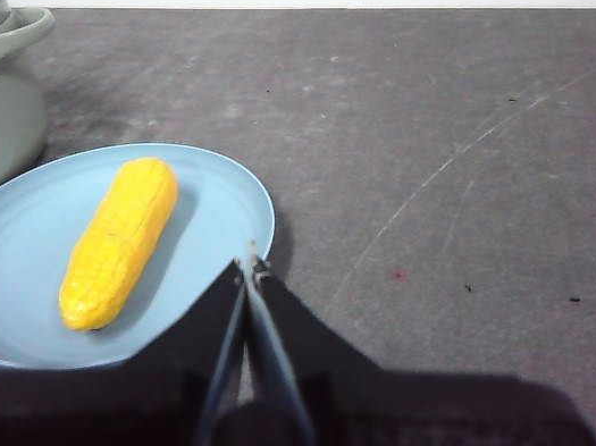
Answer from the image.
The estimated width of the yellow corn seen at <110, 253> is 1.5 inches.
